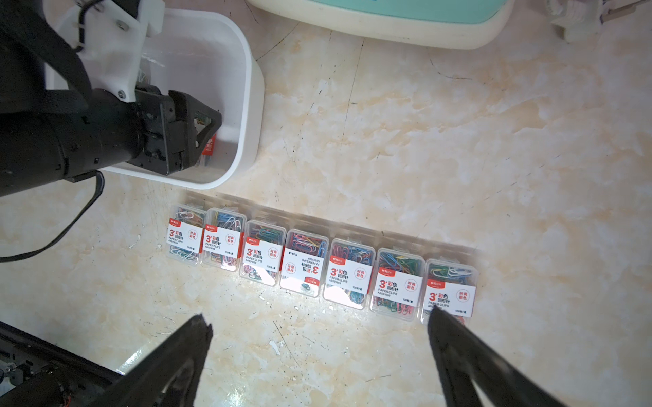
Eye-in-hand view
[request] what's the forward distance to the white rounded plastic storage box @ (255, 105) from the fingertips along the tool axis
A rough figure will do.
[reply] Roughly 8 inches.
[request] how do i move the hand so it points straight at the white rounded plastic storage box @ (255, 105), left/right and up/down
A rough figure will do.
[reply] Shift 3 inches left and 2 inches up.
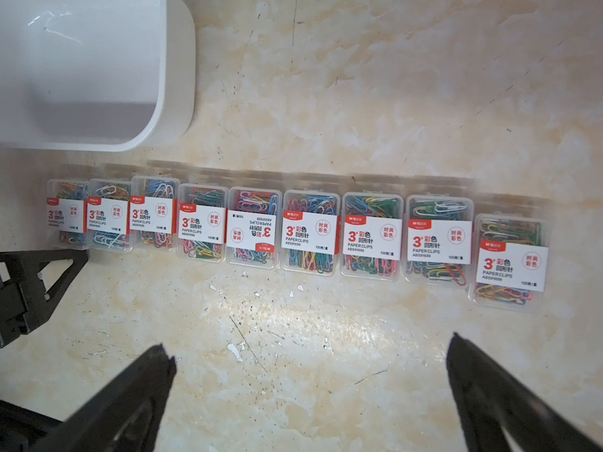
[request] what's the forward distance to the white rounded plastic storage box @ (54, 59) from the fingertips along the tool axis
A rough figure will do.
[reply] Roughly 12 inches.
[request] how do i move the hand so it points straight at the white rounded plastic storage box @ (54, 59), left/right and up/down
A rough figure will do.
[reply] Shift 12 inches left and 3 inches up.
